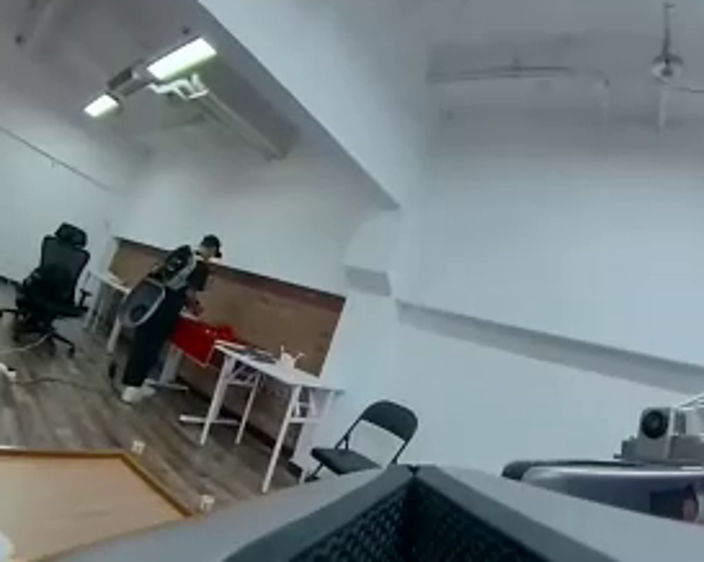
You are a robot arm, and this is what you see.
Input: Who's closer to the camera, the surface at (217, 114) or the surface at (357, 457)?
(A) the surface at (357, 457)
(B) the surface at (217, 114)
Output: (A)
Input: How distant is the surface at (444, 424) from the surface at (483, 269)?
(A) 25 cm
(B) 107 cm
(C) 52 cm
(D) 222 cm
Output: (B)
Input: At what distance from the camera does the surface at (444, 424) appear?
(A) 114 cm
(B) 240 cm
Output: (B)
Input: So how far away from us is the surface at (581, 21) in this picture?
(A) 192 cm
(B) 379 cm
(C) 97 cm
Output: (A)
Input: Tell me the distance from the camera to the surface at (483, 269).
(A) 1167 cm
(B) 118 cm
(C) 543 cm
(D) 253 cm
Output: (D)
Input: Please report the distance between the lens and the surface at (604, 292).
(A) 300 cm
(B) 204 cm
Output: (B)
